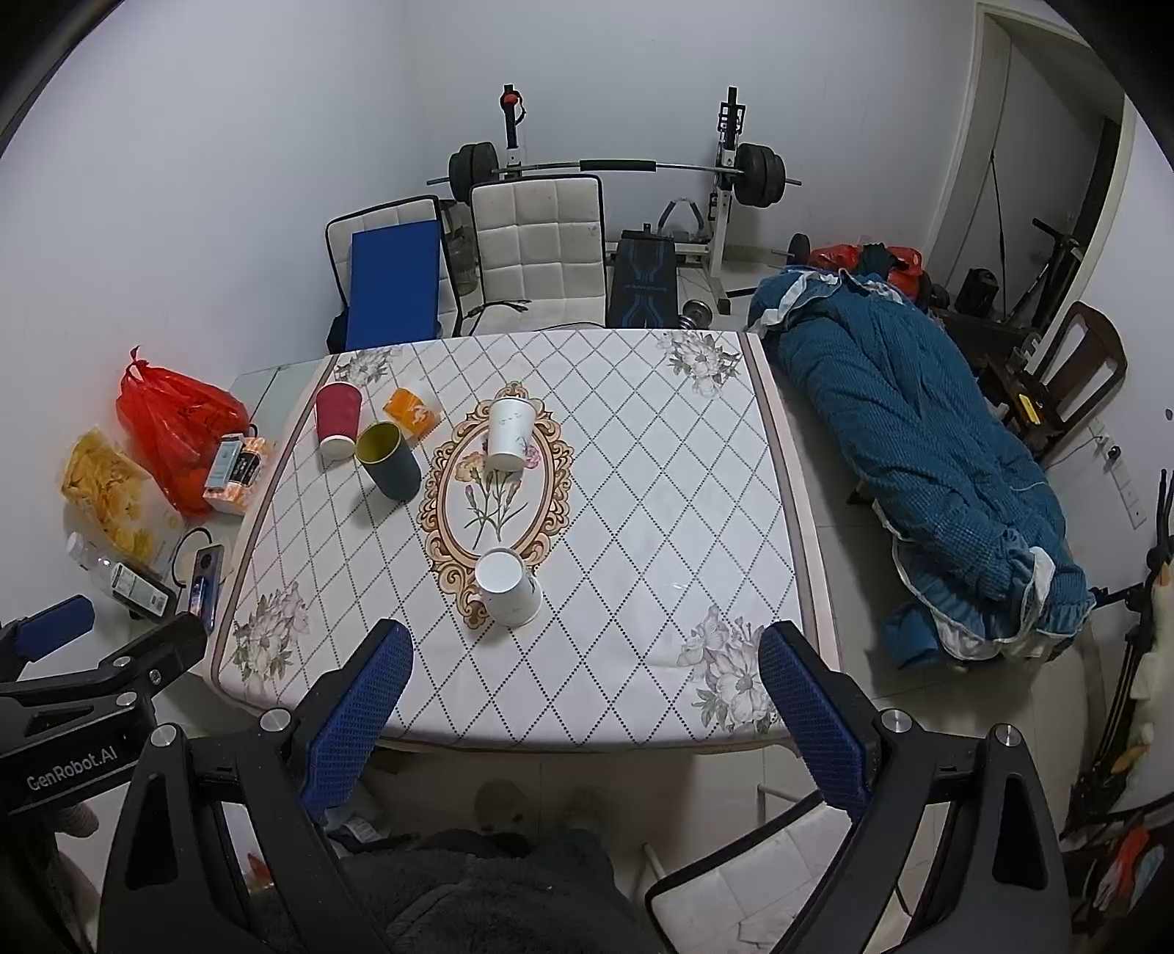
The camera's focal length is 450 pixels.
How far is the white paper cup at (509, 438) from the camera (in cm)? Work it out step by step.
Actual size ≈ 10.5 cm
Opposite edges: (506, 471), (514, 397)
Apparent size = √((514 − 506)² + (471 − 397)²) = 74 px
Distance = focal length × actual size ÷ apparent size = 450 × 10.5 ÷ 74 = 63.9 cm
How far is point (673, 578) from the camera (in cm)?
54.0
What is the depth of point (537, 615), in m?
0.522
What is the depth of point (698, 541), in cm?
56.5
